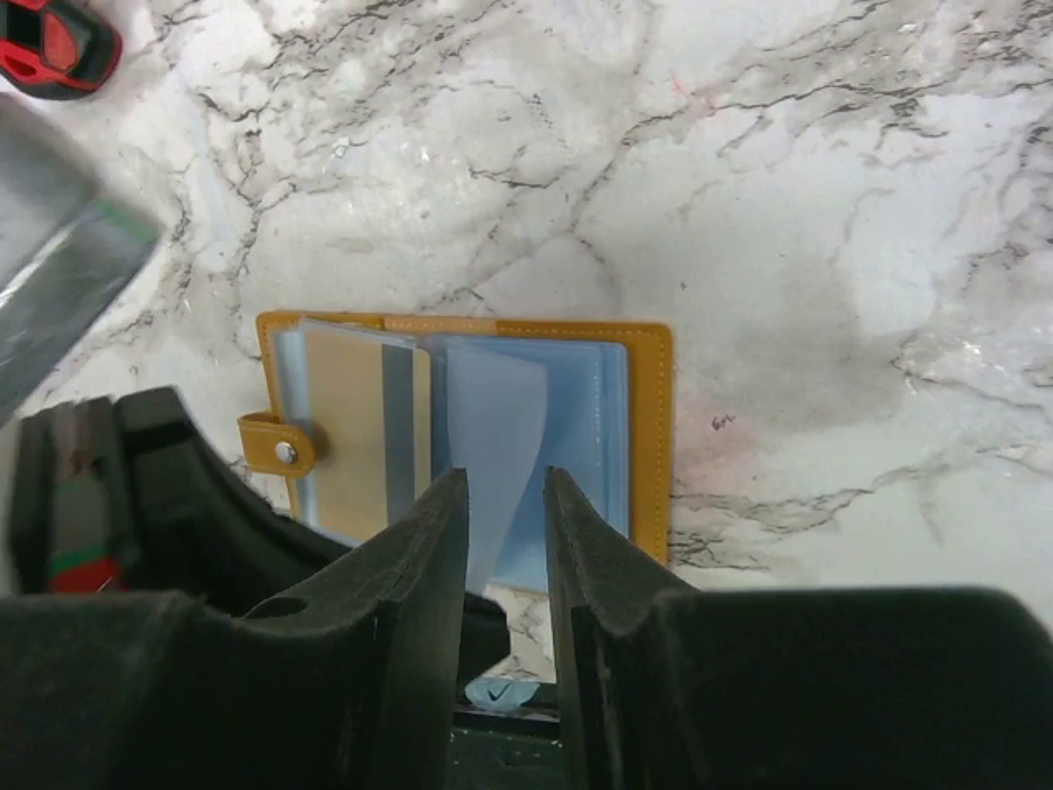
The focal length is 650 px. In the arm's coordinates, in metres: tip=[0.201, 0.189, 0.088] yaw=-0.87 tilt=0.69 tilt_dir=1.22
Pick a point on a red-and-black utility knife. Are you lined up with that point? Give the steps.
Red-and-black utility knife: pixel (60, 50)
Spot straight below the gripper: (589, 405)
Error right in the image ≈ -0.195 m
Error up in the image ≈ 0.118 m
Image right, in the arm's axes = (cos(yaw), sin(yaw)) = (cos(-0.87), sin(-0.87)) = (0.645, -0.764)
Image up, in the arm's axes = (-sin(yaw), cos(yaw)) = (0.764, 0.645)
Move = error right · image right + error up · image up = -0.195 · (0.645, -0.764) + 0.118 · (0.764, 0.645) = (-0.036, 0.225) m
Target = tip + move = (0.201, 0.189) + (-0.036, 0.225) = (0.165, 0.414) m
Length of the move = √((-0.036)² + 0.225²) = 0.228 m
Lined up (within 0.02 m)? 0.228 ≥ 0.02, so no
